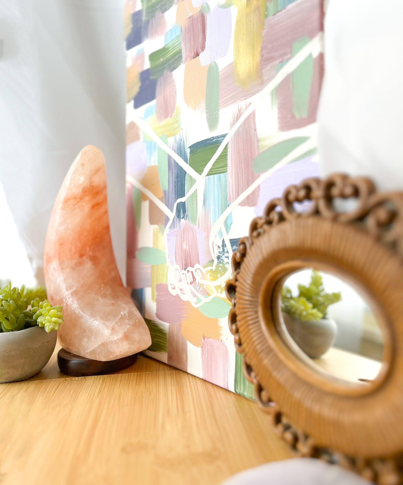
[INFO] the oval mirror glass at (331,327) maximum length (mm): 98
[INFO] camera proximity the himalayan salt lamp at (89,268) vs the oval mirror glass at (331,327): oval mirror glass
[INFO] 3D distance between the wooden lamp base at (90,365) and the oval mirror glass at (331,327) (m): 0.237
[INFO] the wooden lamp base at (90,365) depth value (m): 0.521
